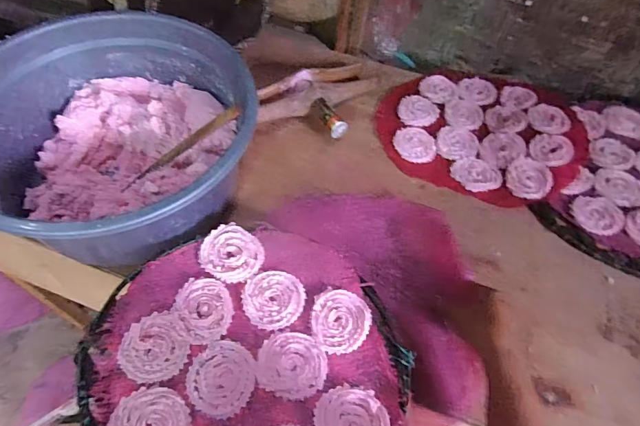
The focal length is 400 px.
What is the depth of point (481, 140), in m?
0.736
